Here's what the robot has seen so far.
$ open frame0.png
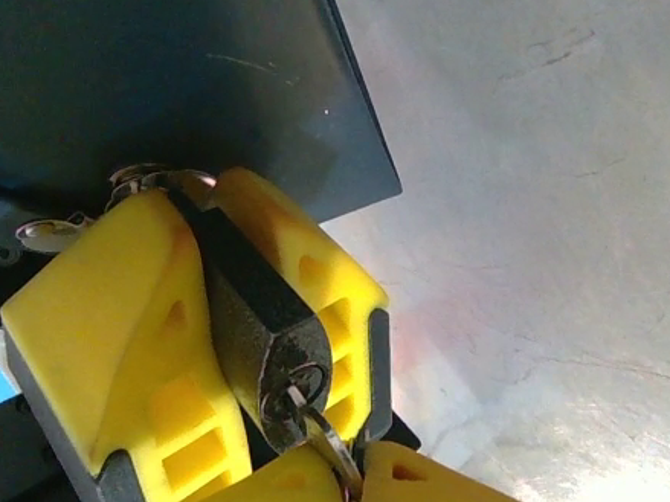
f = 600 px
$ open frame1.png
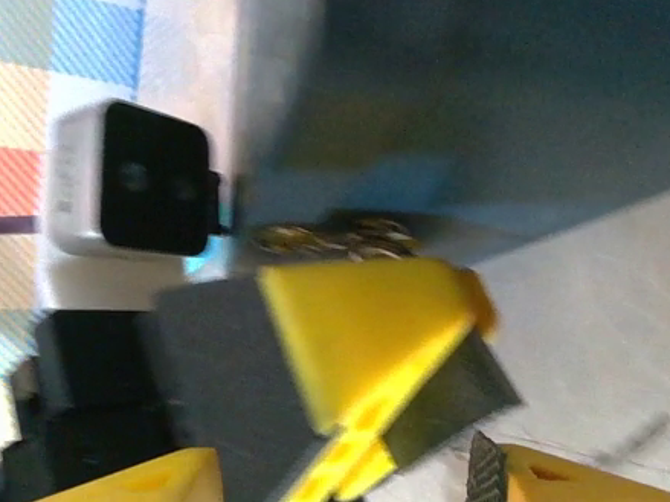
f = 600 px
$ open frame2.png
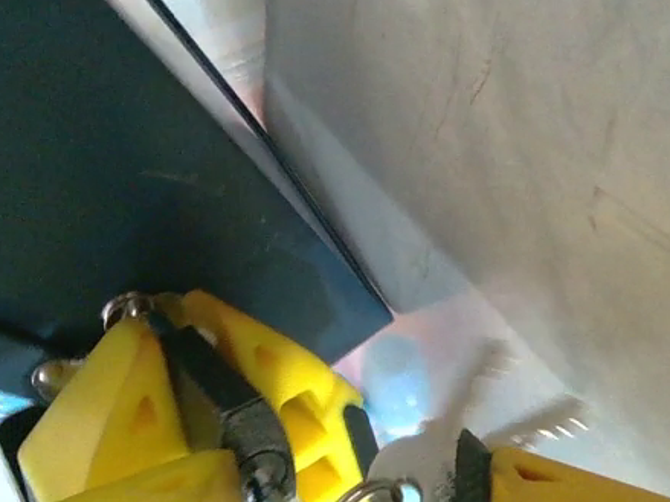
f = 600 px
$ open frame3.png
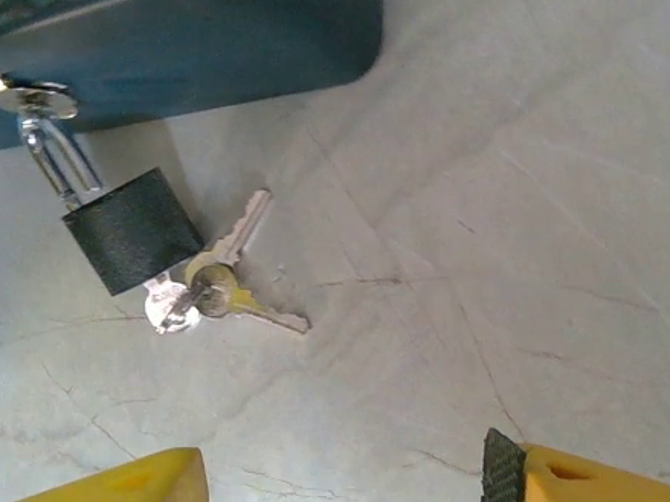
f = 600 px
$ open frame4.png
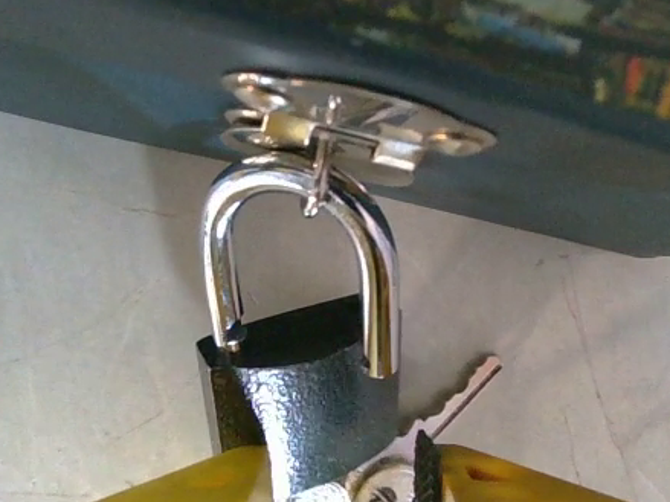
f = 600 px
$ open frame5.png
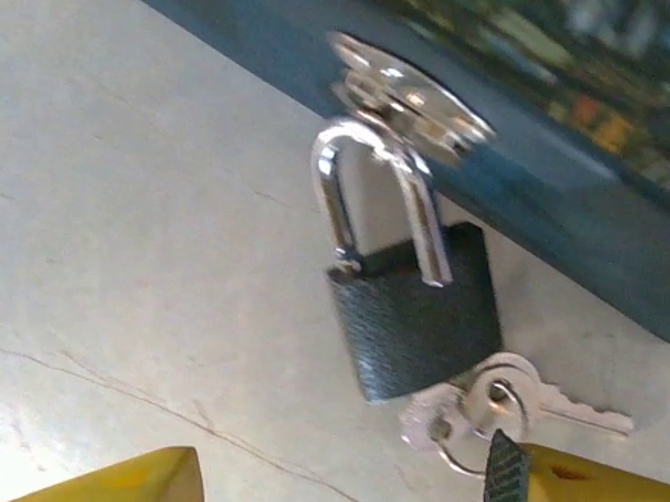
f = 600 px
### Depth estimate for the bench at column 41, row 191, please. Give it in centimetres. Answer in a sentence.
The distance between the lens and the bench at column 41, row 191 is 13.6 centimeters.

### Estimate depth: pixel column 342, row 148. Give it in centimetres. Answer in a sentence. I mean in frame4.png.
Pixel column 342, row 148 sits 6.9 centimeters from the camera.

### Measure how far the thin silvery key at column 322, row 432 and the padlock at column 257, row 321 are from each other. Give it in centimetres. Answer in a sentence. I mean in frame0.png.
The distance separating the thin silvery key at column 322, row 432 and the padlock at column 257, row 321 is roughly 1.9 centimeters.

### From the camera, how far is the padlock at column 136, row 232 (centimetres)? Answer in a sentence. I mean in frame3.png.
The distance between the camera and the padlock at column 136, row 232 comes out to 17.6 centimeters.

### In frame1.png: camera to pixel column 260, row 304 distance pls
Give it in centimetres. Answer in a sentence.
The distance from the camera to pixel column 260, row 304 is 12.0 centimeters.

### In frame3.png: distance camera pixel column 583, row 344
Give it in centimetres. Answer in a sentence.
The estimated depth of pixel column 583, row 344 from the camera is 14.0 centimeters.

